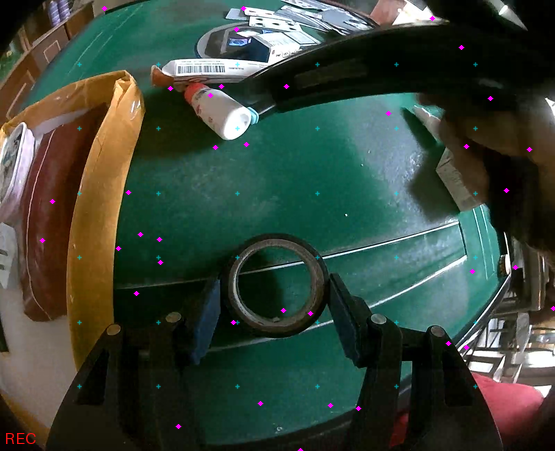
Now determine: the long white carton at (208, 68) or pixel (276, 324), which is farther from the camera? the long white carton at (208, 68)
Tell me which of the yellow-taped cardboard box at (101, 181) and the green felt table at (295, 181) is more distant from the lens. the green felt table
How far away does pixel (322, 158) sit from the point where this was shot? 16.5 centimetres
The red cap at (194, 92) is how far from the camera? 13.3 centimetres
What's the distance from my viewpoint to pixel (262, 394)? 11.0 centimetres
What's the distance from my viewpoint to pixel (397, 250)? 16.0 centimetres
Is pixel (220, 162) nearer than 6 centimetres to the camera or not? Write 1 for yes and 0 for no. 0
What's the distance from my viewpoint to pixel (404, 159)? 19.3 centimetres
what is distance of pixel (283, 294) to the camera 13.1 centimetres
